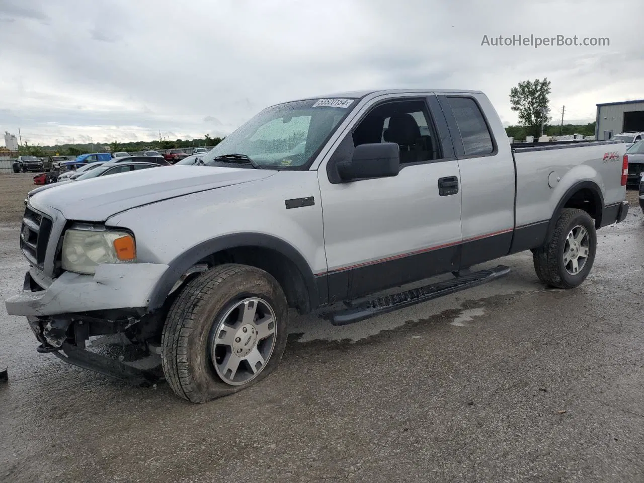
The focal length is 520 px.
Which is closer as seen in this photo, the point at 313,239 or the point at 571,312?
the point at 313,239

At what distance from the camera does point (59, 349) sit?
3.11 metres

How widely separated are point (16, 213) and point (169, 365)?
14.3 metres

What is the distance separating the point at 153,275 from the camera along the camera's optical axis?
2869 mm

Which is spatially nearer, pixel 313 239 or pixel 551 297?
pixel 313 239

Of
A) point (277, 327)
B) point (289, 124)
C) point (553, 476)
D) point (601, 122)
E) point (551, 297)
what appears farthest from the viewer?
point (601, 122)

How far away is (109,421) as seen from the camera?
10.1ft

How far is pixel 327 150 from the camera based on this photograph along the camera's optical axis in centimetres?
364

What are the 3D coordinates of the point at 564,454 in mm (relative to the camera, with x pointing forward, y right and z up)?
(2617, 1212, -1066)

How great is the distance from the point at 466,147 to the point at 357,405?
243cm

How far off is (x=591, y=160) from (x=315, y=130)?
10.4ft

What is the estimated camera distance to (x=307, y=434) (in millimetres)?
2859

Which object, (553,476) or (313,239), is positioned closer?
(553,476)

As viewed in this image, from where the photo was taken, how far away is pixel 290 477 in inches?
98.1

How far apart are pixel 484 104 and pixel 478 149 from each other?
0.54m

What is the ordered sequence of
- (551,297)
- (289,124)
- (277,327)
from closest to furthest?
(277,327), (289,124), (551,297)

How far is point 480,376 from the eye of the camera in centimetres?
350

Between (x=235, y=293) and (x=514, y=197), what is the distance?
9.31 feet

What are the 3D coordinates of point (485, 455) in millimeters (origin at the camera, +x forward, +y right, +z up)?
(2623, 819, -1071)

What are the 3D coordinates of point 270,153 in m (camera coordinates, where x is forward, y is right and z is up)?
(3.91, -0.39, 0.66)

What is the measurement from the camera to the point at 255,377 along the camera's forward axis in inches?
134

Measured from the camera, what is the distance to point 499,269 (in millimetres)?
4938

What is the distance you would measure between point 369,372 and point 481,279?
1599 mm
